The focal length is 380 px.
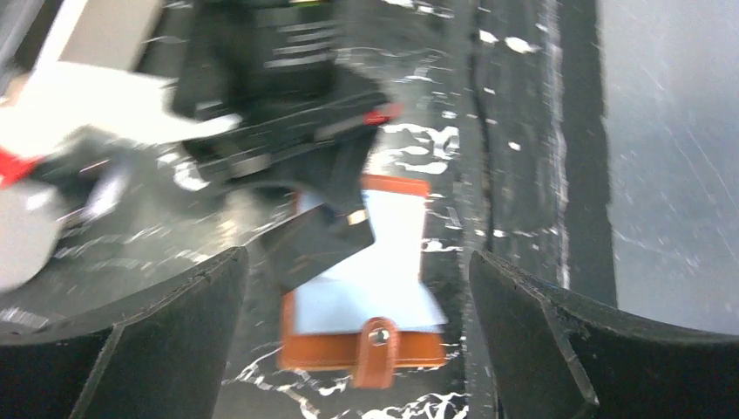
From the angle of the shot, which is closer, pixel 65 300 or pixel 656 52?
pixel 65 300

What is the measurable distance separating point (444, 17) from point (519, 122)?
0.11 metres

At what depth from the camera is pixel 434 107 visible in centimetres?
31.2

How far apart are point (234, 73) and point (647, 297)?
39.9 cm

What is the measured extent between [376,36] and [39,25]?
0.23 meters

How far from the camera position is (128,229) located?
26.1 centimetres

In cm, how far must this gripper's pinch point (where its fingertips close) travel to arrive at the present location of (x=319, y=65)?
8.6

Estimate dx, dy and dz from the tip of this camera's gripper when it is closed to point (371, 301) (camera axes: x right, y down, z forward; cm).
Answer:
(0.9, 4.4, 11.2)

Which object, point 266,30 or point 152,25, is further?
point 152,25

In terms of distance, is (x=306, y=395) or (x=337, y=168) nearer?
(x=337, y=168)

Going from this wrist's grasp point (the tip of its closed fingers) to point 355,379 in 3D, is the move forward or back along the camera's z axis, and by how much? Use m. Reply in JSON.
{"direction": "forward", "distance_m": 0.063}

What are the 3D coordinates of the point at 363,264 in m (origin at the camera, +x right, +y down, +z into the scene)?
(0.001, 0.040, 0.292)

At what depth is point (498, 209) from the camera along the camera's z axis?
32.5 centimetres

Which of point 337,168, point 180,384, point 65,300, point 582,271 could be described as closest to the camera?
point 180,384

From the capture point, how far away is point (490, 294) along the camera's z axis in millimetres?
127

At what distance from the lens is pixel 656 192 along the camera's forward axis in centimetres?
35.6

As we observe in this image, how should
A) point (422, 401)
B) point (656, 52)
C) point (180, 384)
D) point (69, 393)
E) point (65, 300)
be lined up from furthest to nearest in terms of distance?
point (656, 52)
point (422, 401)
point (65, 300)
point (180, 384)
point (69, 393)

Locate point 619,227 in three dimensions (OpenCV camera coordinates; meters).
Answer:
(0.237, 0.013, 0.345)

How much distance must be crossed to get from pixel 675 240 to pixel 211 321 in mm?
425

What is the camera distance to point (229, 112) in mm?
162

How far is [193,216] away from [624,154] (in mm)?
380

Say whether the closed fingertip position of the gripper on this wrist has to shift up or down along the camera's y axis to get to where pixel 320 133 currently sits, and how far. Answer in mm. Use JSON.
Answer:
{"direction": "up", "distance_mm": 55}

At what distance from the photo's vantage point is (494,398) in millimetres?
317

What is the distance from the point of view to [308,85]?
17.2cm

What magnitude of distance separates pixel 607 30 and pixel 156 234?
42.9cm

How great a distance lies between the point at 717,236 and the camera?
0.37m

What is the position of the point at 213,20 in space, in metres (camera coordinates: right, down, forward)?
(-0.062, -0.079, 0.154)
